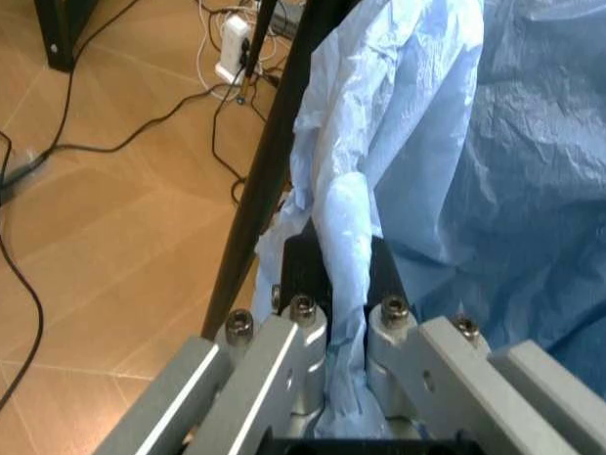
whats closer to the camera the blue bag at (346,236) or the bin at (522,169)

the blue bag

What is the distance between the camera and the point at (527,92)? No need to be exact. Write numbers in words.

fifteen centimetres

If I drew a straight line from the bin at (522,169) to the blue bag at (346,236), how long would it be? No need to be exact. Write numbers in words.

twelve centimetres

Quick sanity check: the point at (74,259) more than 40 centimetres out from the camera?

yep

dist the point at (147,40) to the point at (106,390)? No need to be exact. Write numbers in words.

ninety-three centimetres

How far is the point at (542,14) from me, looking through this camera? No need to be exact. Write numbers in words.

fourteen centimetres

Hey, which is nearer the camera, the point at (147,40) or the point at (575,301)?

the point at (575,301)

